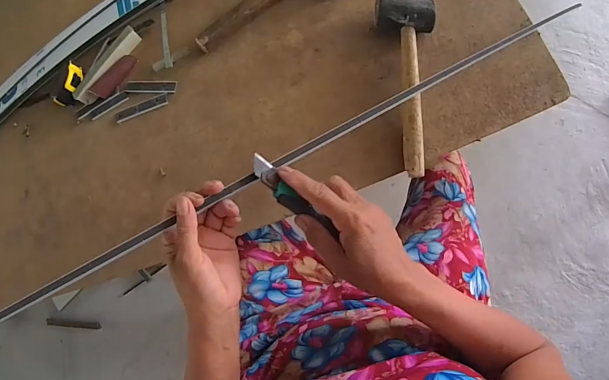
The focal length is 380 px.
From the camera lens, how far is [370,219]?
1.088 ft

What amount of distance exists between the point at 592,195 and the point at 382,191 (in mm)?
671

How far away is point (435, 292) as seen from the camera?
0.332 metres

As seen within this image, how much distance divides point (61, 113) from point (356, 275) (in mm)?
552

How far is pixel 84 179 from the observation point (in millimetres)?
525

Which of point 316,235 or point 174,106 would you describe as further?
point 174,106

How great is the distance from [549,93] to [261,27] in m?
0.457

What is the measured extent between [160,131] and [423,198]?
0.414 metres

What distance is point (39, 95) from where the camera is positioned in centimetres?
53.1

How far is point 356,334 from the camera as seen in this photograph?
380 millimetres

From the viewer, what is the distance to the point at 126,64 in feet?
1.749

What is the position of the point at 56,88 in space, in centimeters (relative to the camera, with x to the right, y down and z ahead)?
(-42.5, -15.7, 52.2)

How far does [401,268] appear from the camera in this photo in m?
0.330

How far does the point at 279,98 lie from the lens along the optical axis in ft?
1.678

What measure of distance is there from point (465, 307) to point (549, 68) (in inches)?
15.97

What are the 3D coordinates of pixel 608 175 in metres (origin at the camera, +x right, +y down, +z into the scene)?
(0.953, -0.015, 0.901)

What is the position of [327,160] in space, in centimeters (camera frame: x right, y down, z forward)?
(3.1, -3.9, 49.8)

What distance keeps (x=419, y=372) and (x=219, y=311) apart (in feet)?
0.591

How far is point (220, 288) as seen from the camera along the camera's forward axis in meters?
0.325
